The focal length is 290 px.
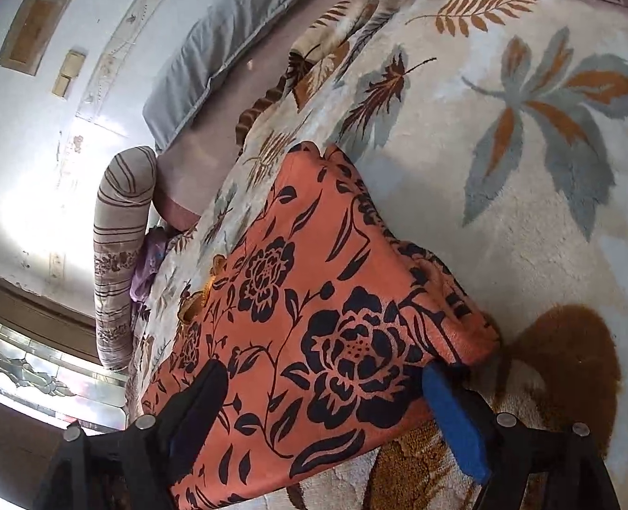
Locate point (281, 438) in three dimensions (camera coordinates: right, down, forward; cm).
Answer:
(-1.8, 9.8, 13.2)

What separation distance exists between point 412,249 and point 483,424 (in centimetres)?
8.7

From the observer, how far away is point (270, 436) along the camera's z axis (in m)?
0.139

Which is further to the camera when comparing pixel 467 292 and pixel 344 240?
pixel 344 240

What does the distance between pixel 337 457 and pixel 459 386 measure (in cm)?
6.7

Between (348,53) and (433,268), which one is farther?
(348,53)

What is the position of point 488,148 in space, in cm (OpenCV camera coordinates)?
(9.5, -6.1, 13.1)

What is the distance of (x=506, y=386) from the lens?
0.270 feet

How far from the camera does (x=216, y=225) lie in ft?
1.714

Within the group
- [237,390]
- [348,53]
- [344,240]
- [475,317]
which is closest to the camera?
[475,317]

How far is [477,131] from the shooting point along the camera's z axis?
14.1 centimetres

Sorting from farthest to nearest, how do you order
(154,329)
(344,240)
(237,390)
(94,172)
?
1. (94,172)
2. (154,329)
3. (237,390)
4. (344,240)

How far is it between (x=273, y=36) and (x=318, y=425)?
25.58 inches

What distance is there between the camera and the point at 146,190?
582mm

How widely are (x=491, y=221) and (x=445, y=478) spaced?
4.56 inches

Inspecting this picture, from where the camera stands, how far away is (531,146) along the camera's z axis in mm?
108

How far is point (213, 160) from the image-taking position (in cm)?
61.4

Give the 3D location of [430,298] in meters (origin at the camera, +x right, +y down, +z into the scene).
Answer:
(0.045, 0.016, 0.104)

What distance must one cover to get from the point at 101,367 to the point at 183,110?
1.198m

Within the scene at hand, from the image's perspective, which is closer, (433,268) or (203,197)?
(433,268)

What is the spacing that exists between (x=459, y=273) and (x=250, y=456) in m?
0.158

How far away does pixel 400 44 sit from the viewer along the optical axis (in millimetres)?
259

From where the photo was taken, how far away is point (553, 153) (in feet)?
0.315
